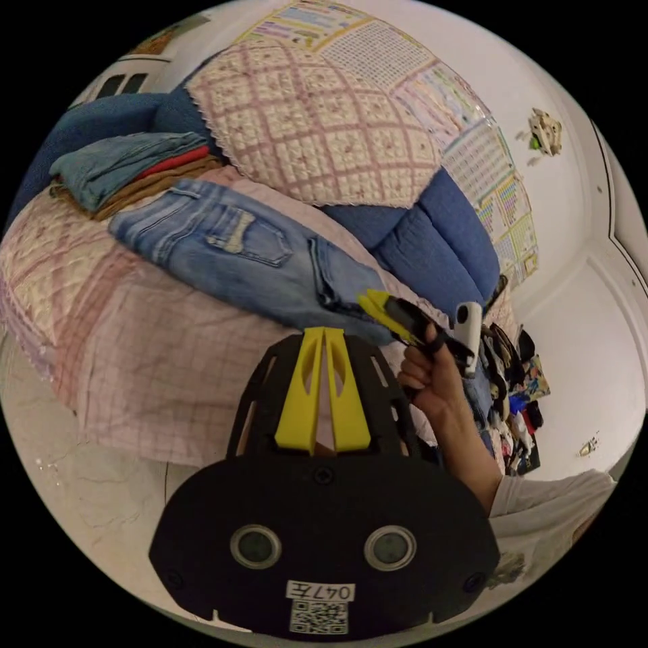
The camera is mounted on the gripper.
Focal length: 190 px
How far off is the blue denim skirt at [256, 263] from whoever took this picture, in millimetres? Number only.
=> 271
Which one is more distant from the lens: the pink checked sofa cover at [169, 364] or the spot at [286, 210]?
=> spot at [286, 210]
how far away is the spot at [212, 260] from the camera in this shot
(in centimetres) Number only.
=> 20.8
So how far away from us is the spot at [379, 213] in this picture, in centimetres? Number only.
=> 59.4
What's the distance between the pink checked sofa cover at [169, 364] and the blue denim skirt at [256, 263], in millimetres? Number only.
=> 191
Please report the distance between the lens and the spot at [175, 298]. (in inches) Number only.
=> 6.9
